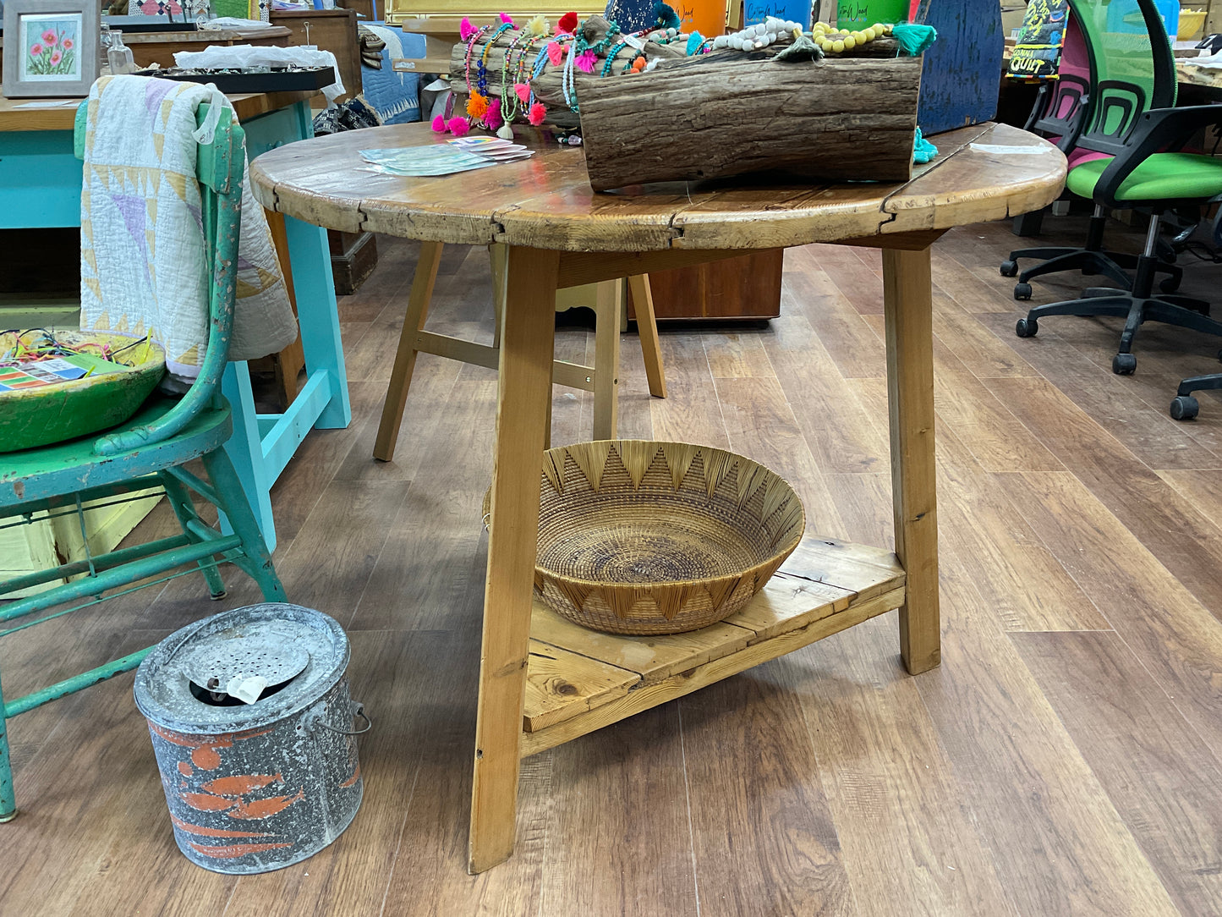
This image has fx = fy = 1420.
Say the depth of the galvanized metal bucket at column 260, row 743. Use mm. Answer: about 1612 mm
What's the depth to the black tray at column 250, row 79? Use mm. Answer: about 2343 mm
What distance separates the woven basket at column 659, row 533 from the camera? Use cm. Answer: about 206.2 cm
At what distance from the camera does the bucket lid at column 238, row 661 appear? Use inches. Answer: about 66.4 in
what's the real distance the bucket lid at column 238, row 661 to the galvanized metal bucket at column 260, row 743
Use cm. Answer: about 11.9 cm
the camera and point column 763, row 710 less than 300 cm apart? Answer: yes
